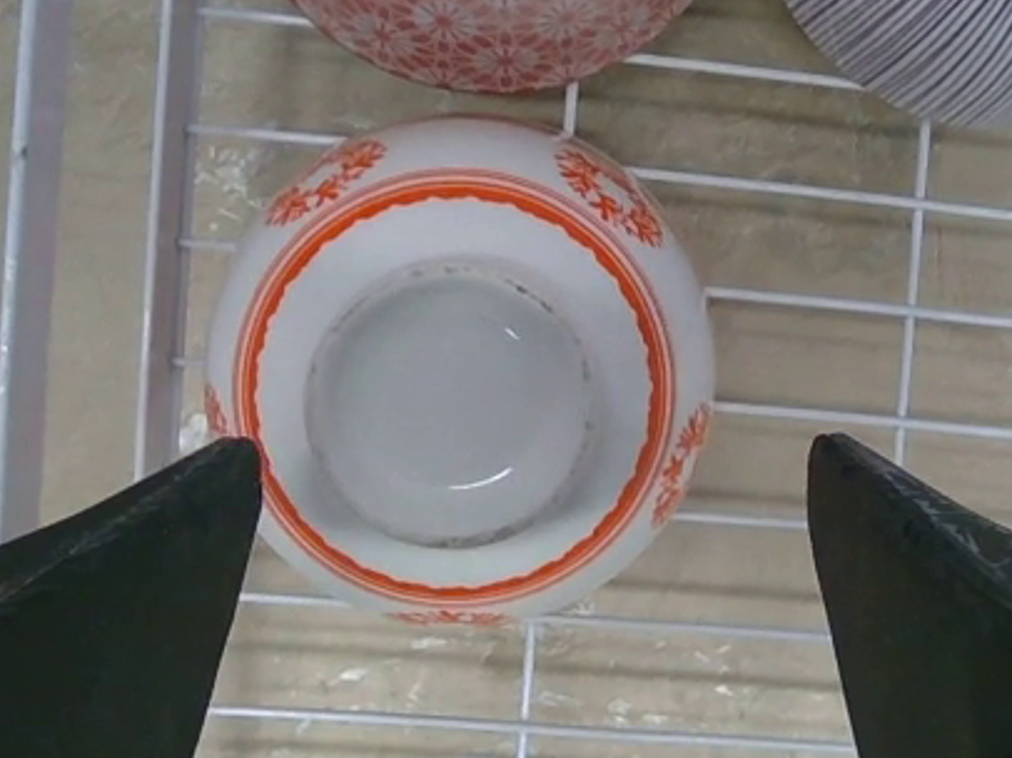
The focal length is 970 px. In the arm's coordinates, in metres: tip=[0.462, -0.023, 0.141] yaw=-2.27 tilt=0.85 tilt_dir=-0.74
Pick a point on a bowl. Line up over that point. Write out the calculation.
Bowl: at (459, 337)
Spot straight below the gripper: (531, 445)
Error right in the picture: about -0.012 m
Error up in the picture: about 0.017 m
Picture right, in the arm's axes = (cos(yaw), sin(yaw)) = (cos(-2.27), sin(-2.27)) = (-0.644, -0.765)
Picture up, in the arm's axes = (-sin(yaw), cos(yaw)) = (0.765, -0.644)
Move = error right * picture right + error up * picture up = -0.012 * (-0.644, -0.765) + 0.017 * (0.765, -0.644) = (0.021, -0.002) m
Target = tip + move = (0.462, -0.023) + (0.021, -0.002) = (0.483, -0.025) m
Length of the move = sqrt(0.021^2 + (-0.002)^2) = 0.021 m
Lined up already (within 0.02 m)? 0.021 >= 0.02, so no
